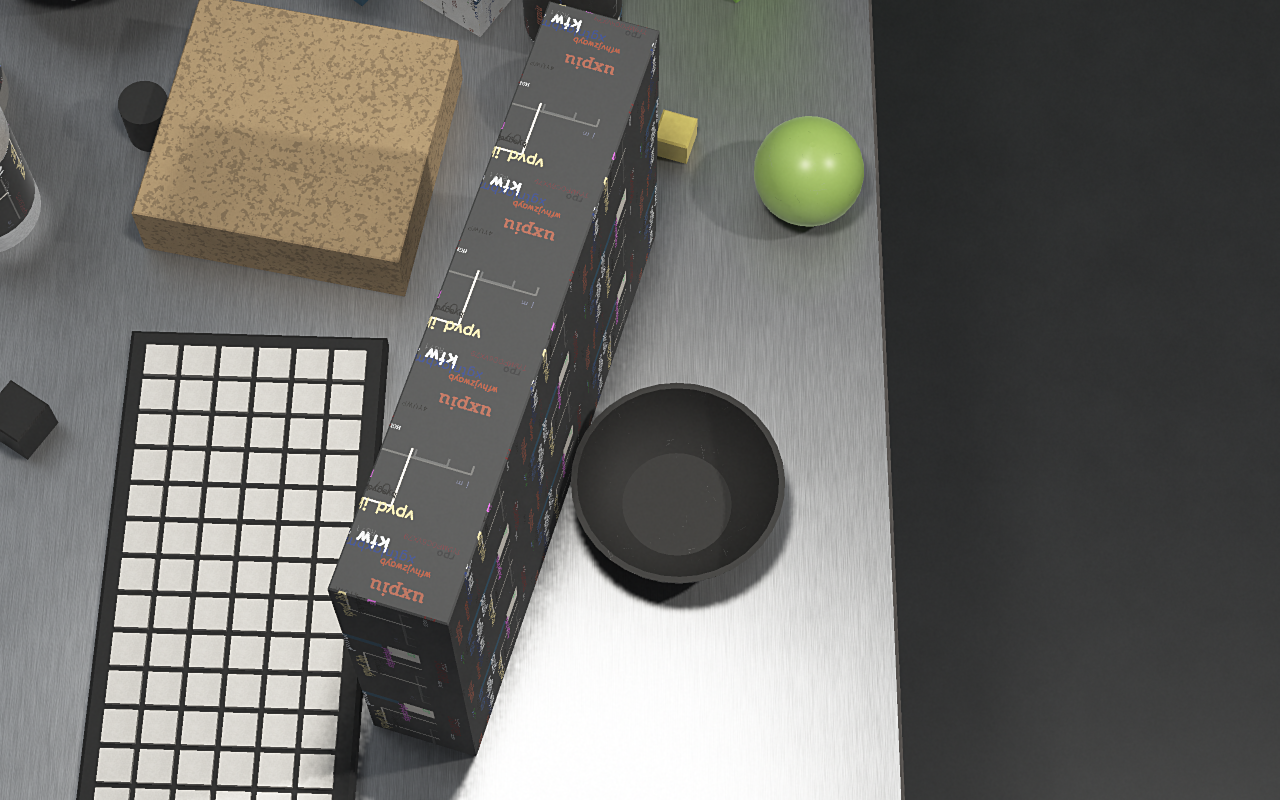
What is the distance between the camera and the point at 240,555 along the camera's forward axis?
4.048ft

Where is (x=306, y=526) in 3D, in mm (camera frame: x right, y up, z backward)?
(-164, -62, -1243)

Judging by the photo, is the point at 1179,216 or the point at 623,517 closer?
the point at 623,517

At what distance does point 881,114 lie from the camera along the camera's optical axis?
7.188ft

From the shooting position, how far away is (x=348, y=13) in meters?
1.37

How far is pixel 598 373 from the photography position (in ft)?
4.12

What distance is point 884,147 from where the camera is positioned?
2.18m

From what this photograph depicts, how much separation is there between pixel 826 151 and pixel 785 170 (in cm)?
2.3

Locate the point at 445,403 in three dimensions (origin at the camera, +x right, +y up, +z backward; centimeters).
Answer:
(-8.2, -0.1, -106.2)

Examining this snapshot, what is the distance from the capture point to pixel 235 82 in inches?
51.55

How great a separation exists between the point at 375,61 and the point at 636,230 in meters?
0.18

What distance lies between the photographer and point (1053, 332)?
211.0cm

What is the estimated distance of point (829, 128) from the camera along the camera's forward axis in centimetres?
128.7

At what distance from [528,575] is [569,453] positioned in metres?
0.06

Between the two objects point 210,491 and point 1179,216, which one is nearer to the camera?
point 210,491

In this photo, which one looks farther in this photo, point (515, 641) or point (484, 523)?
point (515, 641)

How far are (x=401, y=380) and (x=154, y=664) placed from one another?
0.19 meters

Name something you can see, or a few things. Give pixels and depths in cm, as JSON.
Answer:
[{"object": "cylinder", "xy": [142, 112], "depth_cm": 131.5}]
